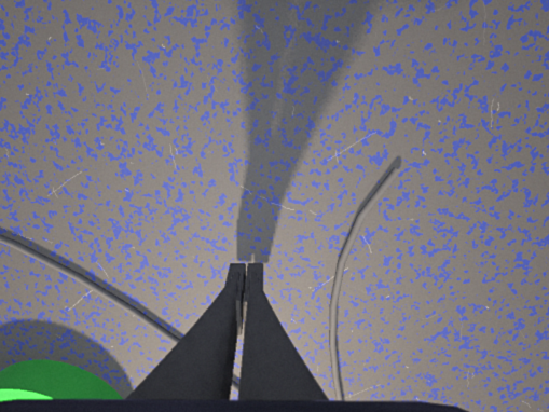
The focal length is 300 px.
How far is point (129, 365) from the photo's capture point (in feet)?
0.603

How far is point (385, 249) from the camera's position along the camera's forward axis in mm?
160

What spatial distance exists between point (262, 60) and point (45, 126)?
11.4 cm

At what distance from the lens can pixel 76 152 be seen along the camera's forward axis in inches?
5.97

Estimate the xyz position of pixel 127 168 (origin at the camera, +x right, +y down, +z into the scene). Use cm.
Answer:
(-7.6, -1.9, 15.3)

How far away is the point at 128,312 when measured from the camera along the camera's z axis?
16.9 cm

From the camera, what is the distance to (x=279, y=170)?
151mm

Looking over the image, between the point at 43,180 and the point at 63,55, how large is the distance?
6.4 centimetres

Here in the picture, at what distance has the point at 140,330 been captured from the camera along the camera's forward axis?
17.7cm

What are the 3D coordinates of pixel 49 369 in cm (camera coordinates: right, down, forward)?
(-14.4, 10.5, 17.8)

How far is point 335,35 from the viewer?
0.448 feet

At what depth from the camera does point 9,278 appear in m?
0.171

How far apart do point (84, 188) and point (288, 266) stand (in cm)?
11.8

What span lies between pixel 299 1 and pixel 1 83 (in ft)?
0.482

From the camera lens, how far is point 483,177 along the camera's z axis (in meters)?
0.149

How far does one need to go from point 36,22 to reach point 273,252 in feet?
0.514

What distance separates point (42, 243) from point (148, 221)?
0.066 m

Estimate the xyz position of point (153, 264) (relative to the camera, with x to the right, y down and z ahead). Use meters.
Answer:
(-0.069, 0.034, 0.166)
